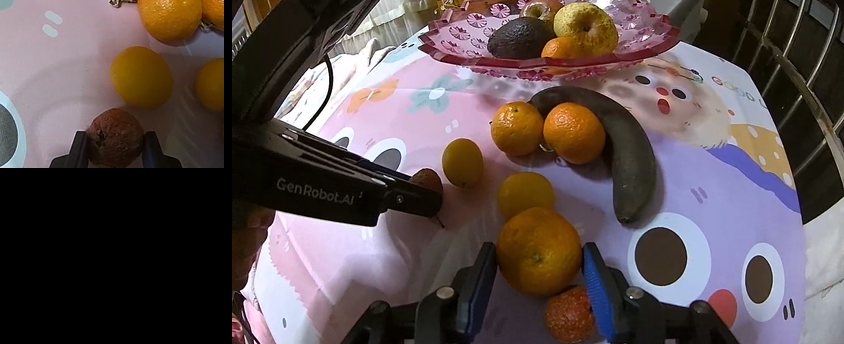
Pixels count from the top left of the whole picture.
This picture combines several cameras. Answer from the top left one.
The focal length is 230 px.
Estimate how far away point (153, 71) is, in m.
0.118
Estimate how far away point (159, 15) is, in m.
0.125
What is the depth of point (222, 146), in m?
0.154
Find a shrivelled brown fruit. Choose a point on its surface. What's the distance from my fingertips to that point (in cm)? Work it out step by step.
Where the fingertips would meet: pixel (111, 141), depth: about 13.1 cm
Shrivelled brown fruit: pixel (115, 145), depth: about 11.0 cm
Ahead = object depth - fingertip depth = 11.0 - 13.1 = -2.1 cm
Right of the fingertips: about 0.2 cm
Down from the fingertips: about -0.3 cm
Total distance = sqrt(ahead^2 + right^2 + down^2) = sqrt((-2.1)^2 + 0.2^2 + (-0.3)^2) = 2.1 cm
